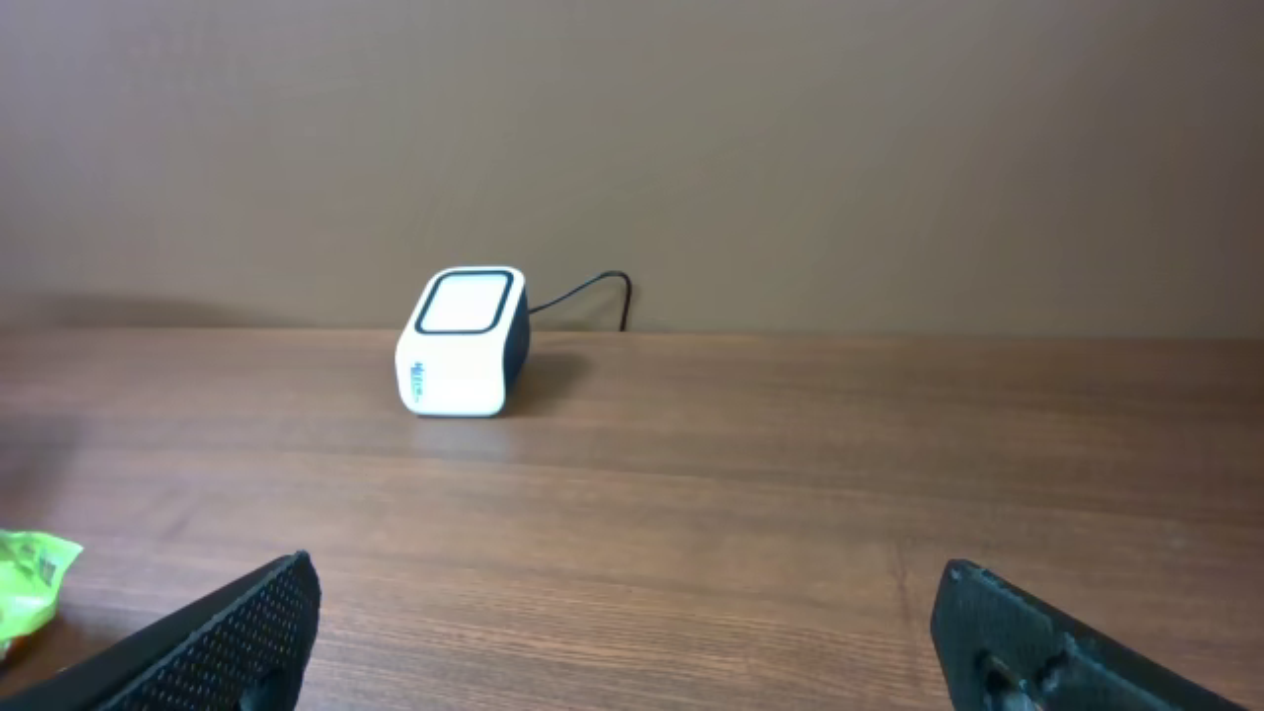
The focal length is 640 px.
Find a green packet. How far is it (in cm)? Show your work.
Position in the image: (36, 553)
Endpoints: (41, 534), (41, 627)
Size in the image = 627 - 534 = 93 px
True size ~ 4.7 cm
Depth = focal length * true size / size in the image = 640 * 4.7 / 93 = 32.3 cm
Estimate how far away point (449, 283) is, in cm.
54.6
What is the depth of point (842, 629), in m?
0.306
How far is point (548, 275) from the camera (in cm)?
63.5
